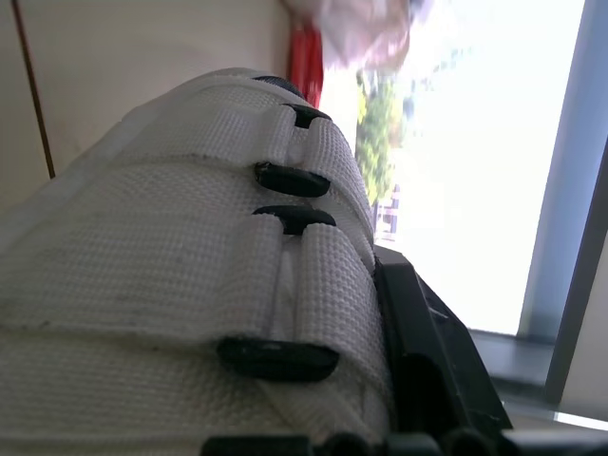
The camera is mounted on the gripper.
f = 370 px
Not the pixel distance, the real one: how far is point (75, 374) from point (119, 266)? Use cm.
2.0 centimetres
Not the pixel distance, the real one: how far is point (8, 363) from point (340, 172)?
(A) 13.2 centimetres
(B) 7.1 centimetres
(B) 7.1 centimetres
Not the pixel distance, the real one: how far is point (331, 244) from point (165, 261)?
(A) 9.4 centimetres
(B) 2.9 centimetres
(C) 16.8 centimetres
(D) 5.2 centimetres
(B) 2.9 centimetres
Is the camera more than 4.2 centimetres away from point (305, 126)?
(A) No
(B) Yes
(B) Yes
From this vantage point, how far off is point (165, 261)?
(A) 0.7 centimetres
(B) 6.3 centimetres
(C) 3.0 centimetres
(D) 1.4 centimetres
(B) 6.3 centimetres
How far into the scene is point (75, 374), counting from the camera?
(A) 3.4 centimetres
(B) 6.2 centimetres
(B) 6.2 centimetres
